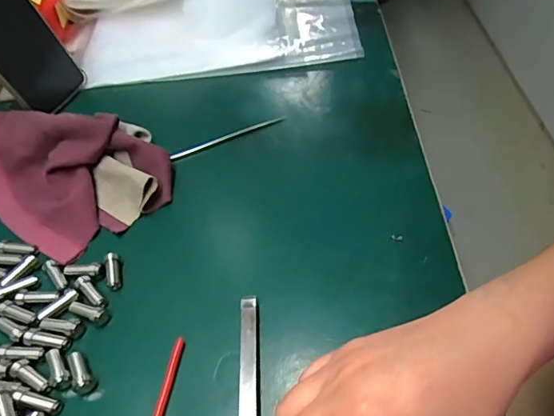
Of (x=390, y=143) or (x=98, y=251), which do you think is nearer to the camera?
(x=98, y=251)

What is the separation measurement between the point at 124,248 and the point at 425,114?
1.57m

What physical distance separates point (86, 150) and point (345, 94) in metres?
0.24

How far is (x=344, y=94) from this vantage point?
0.46 meters

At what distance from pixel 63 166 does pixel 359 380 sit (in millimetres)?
307

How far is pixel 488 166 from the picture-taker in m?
1.62

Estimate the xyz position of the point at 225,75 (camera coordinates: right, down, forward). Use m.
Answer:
(-0.050, -0.135, 0.494)

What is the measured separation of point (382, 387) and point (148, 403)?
6.43 inches

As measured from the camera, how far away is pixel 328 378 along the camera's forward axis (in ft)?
0.69

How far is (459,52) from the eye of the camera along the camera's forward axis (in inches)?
72.46

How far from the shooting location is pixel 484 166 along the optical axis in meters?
1.63

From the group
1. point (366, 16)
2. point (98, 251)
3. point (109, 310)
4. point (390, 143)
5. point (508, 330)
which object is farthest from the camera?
point (366, 16)

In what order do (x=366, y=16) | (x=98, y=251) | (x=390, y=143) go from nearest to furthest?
(x=98, y=251), (x=390, y=143), (x=366, y=16)

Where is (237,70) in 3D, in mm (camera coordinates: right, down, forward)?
(-37, -141, 493)

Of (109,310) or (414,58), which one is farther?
(414,58)

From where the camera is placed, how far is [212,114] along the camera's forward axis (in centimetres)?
51.6

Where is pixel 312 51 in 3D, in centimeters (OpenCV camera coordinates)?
(4.1, -17.2, 51.7)

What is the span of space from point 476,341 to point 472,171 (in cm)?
159.5

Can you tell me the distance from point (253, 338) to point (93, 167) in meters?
0.22

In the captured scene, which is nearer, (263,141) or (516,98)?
(263,141)

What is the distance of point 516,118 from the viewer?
5.401 ft

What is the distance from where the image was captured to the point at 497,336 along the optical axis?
0.20m

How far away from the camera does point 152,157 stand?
39.5 centimetres
